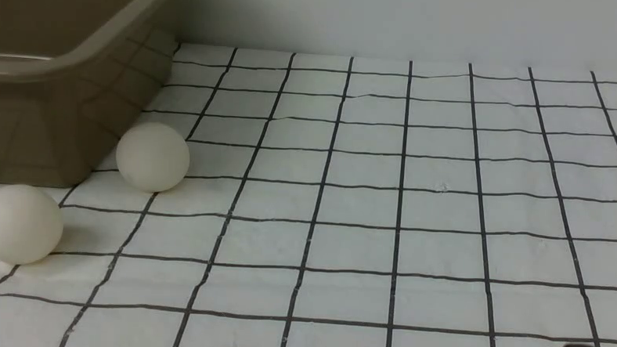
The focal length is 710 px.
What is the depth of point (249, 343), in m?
0.346
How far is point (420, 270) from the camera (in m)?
0.398
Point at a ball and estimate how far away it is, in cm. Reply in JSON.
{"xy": [17, 217], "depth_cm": 37.3}
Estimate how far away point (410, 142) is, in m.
0.520
